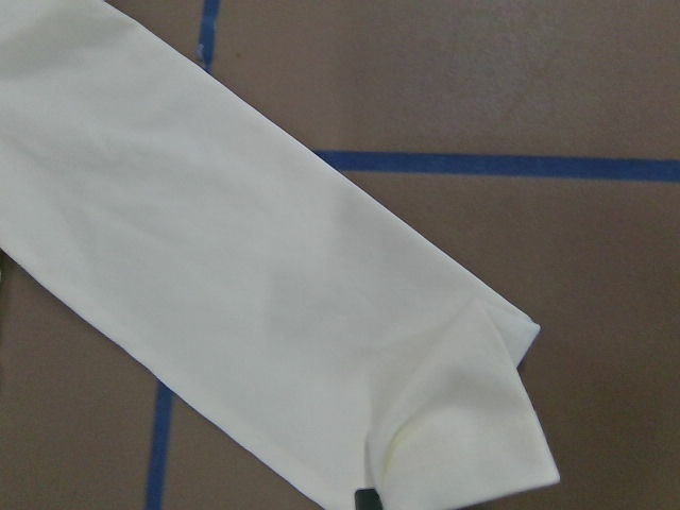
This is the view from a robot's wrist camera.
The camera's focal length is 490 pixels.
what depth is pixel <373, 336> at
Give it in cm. About 23.7cm
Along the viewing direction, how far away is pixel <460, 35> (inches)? About 9.7in
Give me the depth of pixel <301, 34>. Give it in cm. About 26.5cm
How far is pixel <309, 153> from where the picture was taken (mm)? About 255mm
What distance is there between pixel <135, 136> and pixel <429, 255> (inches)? About 6.8in
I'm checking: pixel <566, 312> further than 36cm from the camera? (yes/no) No
